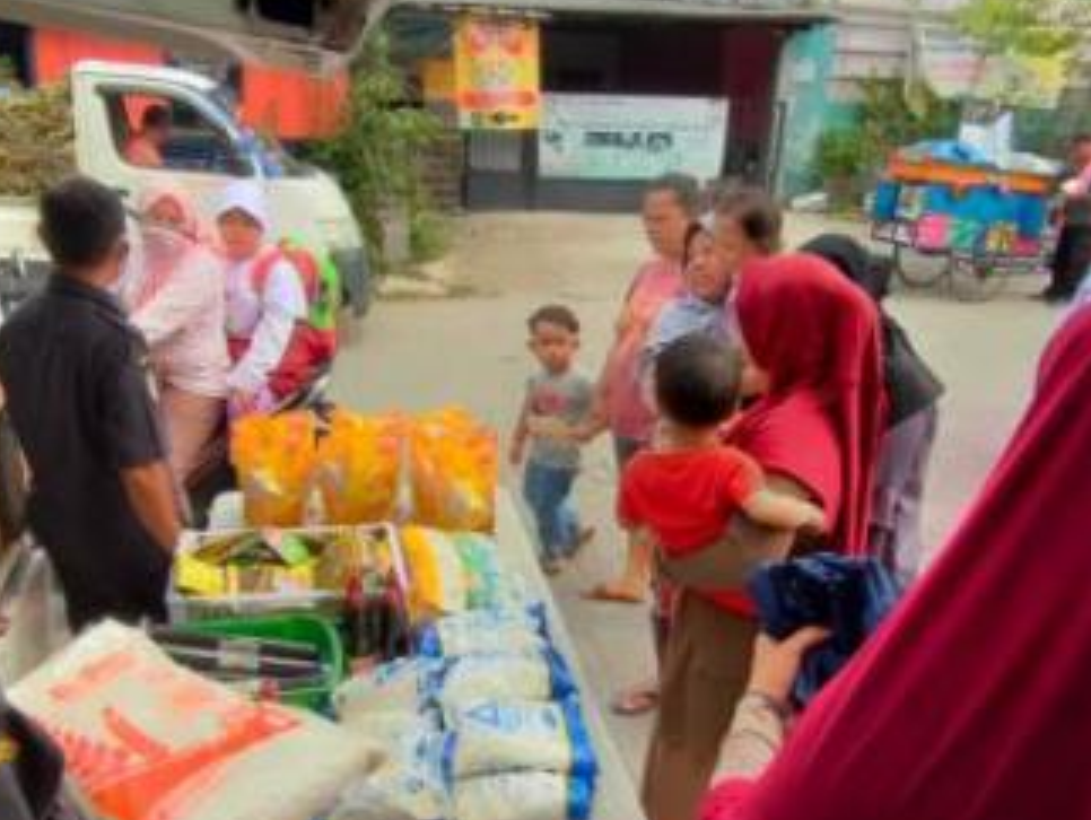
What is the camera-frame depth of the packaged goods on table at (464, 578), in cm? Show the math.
Edges: (404, 572), (511, 573)
Real size parallel to the image plane ≈ 23.1 cm
Size in pixels = √((511 - 404)² + (573 - 572)²) = 107 px
Focal length ≈ 1100 px
Distance = focal length × real size / size in pixels = 1100 × 23.1 / 107 = 237.5 cm
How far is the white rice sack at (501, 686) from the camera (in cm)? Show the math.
Edges: (437, 691), (550, 672)
Real size parallel to the image plane ≈ 20.7 cm
Size in pixels = √((550 - 437)² + (691 - 672)²) = 115 px
Distance = focal length × real size / size in pixels = 1100 × 20.7 / 115 = 198.0 cm
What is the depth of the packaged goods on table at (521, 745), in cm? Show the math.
Edges: (447, 742), (589, 732)
Real size parallel to the image plane ≈ 23.7 cm
Size in pixels = √((589 - 447)² + (742 - 732)²) = 142 px
Distance = focal length × real size / size in pixels = 1100 × 23.7 / 142 = 183.6 cm
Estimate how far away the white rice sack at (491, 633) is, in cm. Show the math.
Edges: (419, 642), (547, 638)
Real size parallel to the image plane ≈ 24.6 cm
Size in pixels = √((547 - 419)² + (642 - 638)²) = 128 px
Distance = focal length × real size / size in pixels = 1100 × 24.6 / 128 = 211.4 cm
